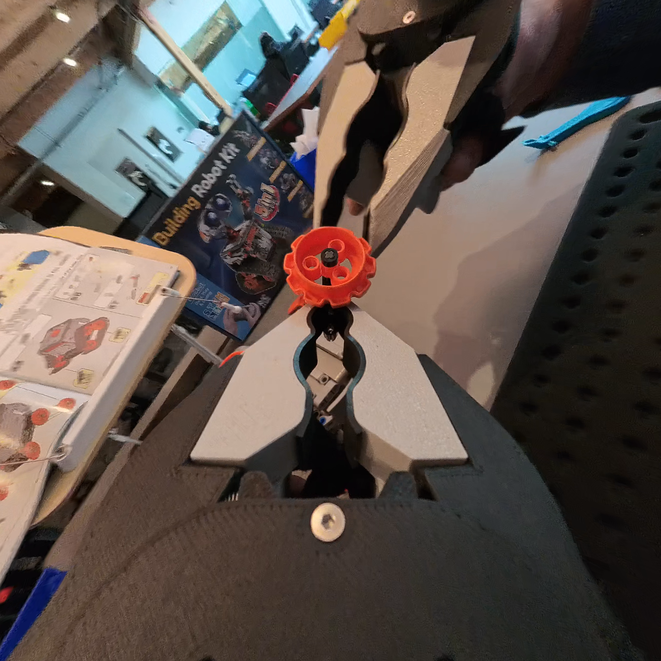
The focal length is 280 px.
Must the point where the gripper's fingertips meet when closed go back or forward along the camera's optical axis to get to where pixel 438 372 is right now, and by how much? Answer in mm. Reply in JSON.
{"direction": "back", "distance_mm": 64}

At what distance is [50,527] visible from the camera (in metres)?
1.92

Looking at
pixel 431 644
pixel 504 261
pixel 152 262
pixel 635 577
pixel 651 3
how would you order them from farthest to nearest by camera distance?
pixel 152 262, pixel 504 261, pixel 651 3, pixel 635 577, pixel 431 644

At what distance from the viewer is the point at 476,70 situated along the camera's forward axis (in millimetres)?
115

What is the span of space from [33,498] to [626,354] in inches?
18.64

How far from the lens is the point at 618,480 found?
0.479ft

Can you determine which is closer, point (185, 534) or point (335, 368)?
point (185, 534)

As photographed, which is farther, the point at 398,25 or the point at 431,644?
the point at 398,25

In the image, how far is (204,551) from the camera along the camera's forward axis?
0.150ft

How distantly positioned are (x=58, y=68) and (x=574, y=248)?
296.24 inches

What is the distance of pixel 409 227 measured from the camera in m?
0.40

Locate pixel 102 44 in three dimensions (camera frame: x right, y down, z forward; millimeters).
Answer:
(-3978, -5000, 4844)

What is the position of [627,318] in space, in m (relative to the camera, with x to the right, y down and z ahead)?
(0.191, -0.008, 0.178)

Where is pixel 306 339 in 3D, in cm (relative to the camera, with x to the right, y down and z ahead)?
(-0.9, 0.3, 10.3)

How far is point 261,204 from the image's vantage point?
48.8 cm

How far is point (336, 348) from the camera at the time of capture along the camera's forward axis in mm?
217

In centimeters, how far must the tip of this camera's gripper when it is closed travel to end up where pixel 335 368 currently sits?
7.8

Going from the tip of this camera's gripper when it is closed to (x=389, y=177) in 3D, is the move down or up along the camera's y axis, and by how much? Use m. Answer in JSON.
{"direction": "up", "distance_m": 0.055}

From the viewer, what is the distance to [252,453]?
6.4 cm

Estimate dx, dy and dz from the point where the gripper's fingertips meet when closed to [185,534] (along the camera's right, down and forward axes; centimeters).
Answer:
(-2.5, 5.0, -10.4)

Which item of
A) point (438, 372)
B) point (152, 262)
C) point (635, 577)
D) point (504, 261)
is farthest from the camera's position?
point (152, 262)

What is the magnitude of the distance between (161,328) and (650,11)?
18.34 inches

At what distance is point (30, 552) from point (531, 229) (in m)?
2.86

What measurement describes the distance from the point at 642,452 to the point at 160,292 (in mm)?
440

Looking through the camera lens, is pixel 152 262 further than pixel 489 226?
Yes

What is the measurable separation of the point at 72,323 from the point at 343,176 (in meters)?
0.36

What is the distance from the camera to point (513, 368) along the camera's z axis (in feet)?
0.69
